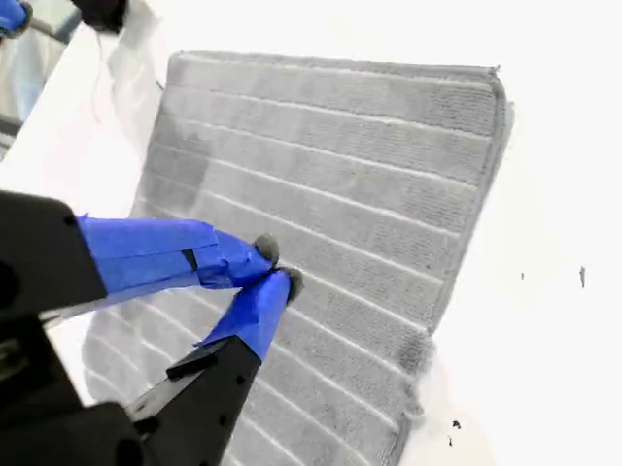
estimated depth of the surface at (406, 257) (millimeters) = 232
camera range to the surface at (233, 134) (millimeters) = 327
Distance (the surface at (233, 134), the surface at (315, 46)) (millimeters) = 88
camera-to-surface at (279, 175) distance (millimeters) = 298
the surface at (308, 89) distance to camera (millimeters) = 288
